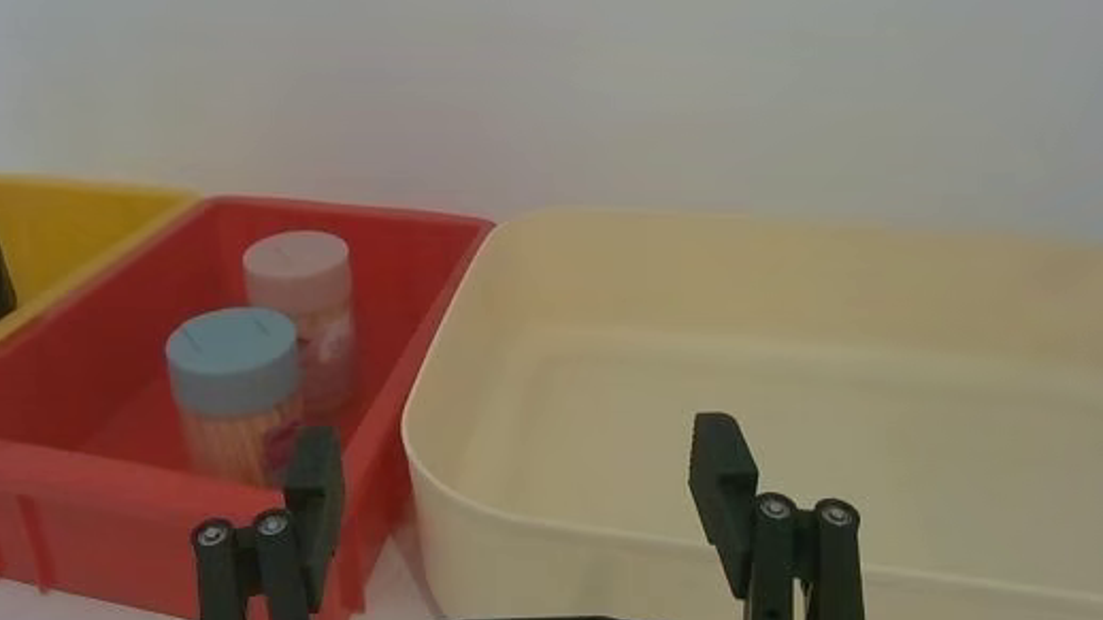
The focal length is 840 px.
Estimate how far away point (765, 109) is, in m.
0.481
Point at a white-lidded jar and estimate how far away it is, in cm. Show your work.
Position in the image: (299, 275)
Opposite edges: (293, 234), (315, 411)
Span in the image = √((315 - 293)² + (411 - 234)²) = 178 px
Physical span ≈ 8.7 cm
Distance = focal length · physical span / span in the image = 840 · 8.7 / 178 = 41.1 cm
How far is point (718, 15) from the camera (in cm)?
46.6
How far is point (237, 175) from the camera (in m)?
0.580
